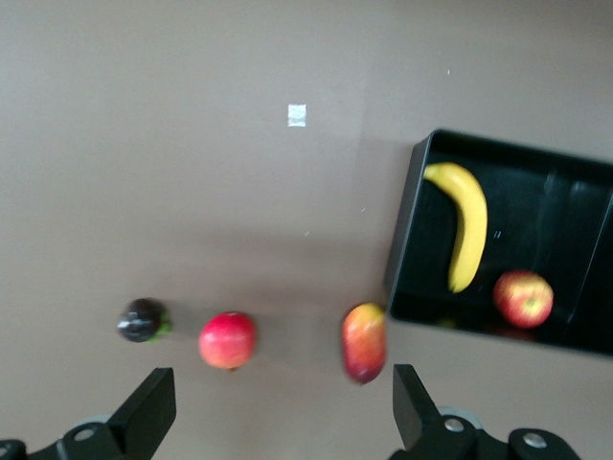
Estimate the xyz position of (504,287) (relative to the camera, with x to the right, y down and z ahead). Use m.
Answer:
(0.277, 0.075, 0.525)

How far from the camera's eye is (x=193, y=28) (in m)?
0.498

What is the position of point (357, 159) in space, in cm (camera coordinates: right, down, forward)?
(6.9, -10.6, 53.0)

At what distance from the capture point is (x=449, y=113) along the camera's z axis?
20.40 inches

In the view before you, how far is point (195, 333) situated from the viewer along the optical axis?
58.2 cm

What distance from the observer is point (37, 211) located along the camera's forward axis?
21.57 inches

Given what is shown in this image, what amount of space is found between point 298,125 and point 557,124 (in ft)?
1.201

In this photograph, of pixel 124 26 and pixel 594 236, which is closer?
pixel 124 26

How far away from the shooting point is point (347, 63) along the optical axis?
0.505 meters

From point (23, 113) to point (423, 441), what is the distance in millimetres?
648

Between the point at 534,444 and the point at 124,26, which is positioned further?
the point at 124,26

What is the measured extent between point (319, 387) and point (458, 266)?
290 millimetres

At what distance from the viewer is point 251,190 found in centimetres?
53.8

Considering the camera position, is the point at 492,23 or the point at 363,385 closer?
the point at 492,23

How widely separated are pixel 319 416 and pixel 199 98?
52.6 cm

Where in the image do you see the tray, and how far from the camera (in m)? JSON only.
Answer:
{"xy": [556, 220], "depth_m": 0.543}

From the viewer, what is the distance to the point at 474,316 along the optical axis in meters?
0.530

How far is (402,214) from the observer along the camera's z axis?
1.676 feet

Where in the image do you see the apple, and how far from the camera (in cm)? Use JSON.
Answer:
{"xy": [524, 298], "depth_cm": 50.2}

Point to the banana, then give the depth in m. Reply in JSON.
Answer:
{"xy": [466, 223], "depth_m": 0.513}

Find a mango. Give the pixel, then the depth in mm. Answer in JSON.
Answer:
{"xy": [364, 341], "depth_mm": 527}

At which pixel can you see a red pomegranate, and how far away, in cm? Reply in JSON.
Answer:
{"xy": [227, 339], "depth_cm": 51.4}
